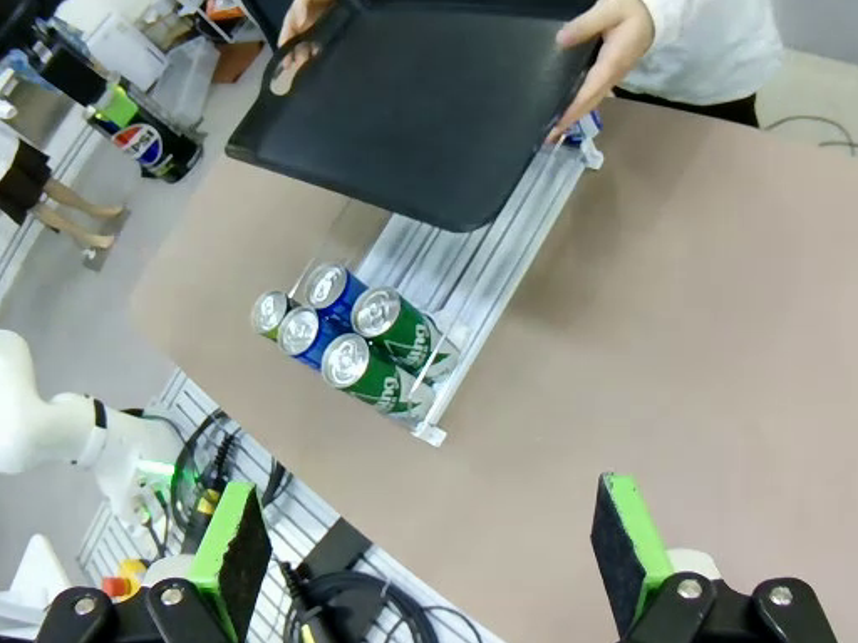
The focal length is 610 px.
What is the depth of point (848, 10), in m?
1.571
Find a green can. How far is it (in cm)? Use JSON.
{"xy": [354, 367], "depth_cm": 54.0}
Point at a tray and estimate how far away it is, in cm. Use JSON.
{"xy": [433, 87], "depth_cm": 59.0}
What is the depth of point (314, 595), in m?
0.753
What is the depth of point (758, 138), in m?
0.601
